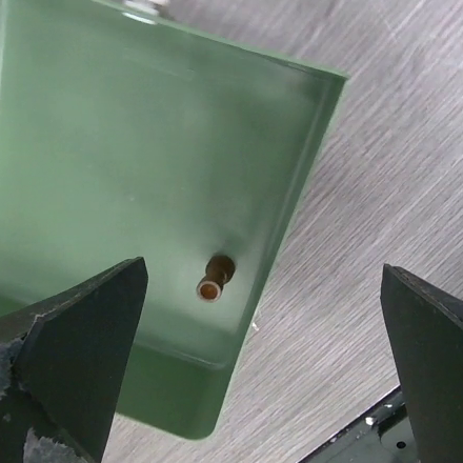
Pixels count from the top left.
Query: Current distance from fingertips to the green tray at (88, 185)? Use inches.
Result: 5.7in
